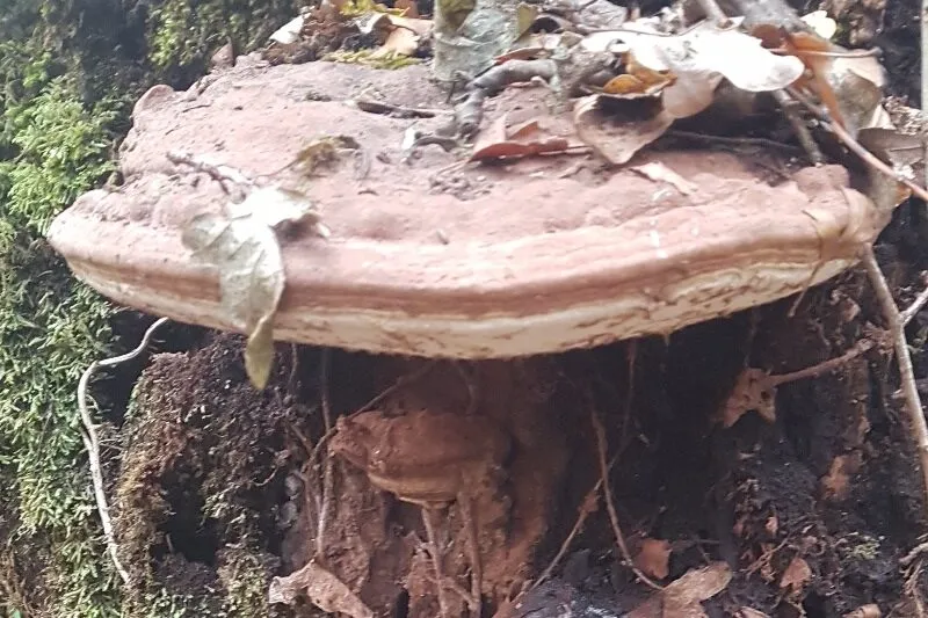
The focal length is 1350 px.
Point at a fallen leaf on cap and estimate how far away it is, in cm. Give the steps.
Location: (703, 62)
Edge pixels: (585, 48), (800, 73)
Size in pixels = sqrt((800 - 585)**2 + (73 - 48)**2) = 216 px
Real size ~ 8.4 cm
Depth = focal length * real size / size in pixels = 1350 * 8.4 / 216 = 52.5 cm
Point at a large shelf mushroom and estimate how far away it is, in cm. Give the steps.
Location: (455, 257)
Edge pixels: (60, 217), (843, 269)
Size in pixels = sqrt((843 - 60)**2 + (269 - 217)**2) = 785 px
Real size ~ 29.3 cm
Depth = focal length * real size / size in pixels = 1350 * 29.3 / 785 = 50.4 cm
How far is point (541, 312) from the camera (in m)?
0.474
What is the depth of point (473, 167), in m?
0.528
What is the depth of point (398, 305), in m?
0.478
